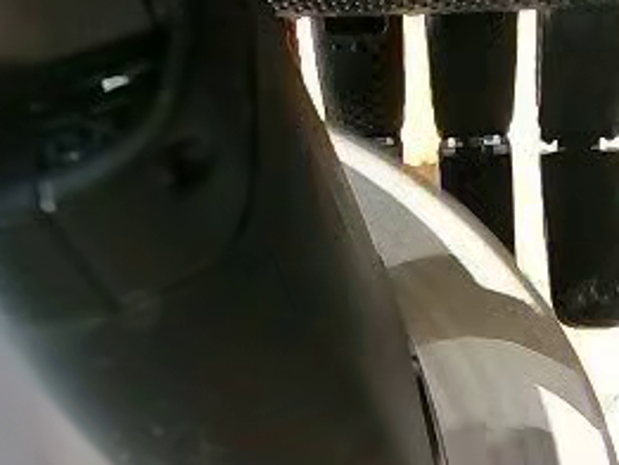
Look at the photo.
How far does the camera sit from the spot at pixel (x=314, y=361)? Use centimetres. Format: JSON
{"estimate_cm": 6.2}
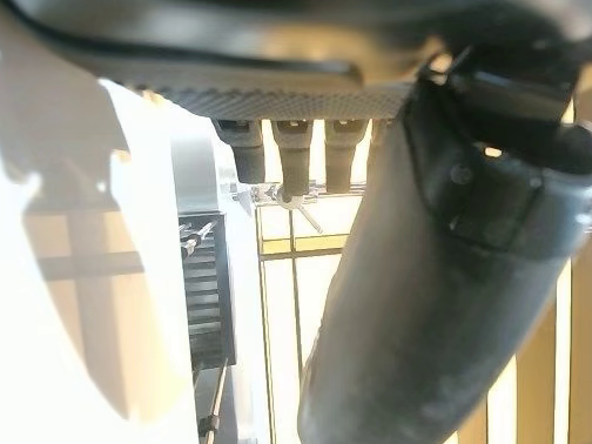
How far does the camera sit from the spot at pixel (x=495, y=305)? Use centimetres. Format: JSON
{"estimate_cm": 5.1}
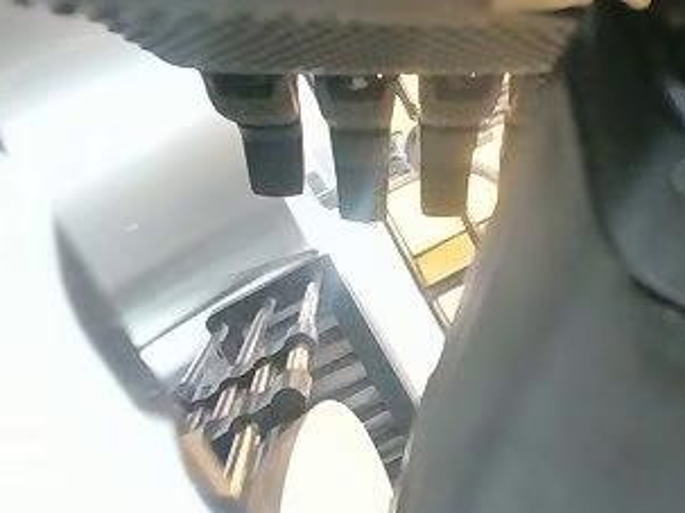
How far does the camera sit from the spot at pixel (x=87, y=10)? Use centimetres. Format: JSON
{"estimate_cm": 7.2}
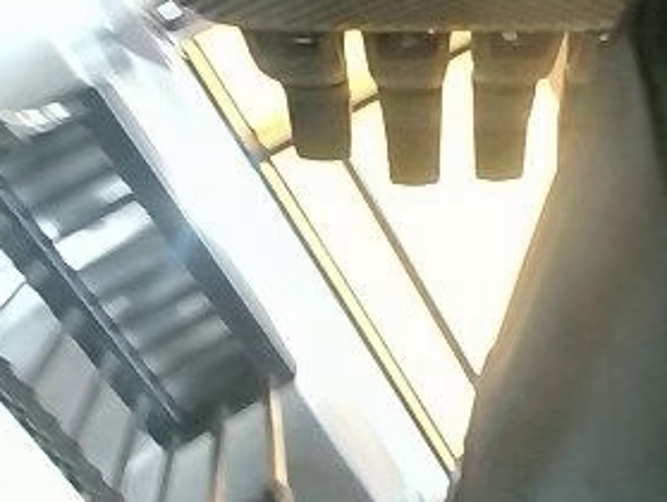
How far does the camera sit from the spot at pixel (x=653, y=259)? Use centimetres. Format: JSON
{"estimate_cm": 5.2}
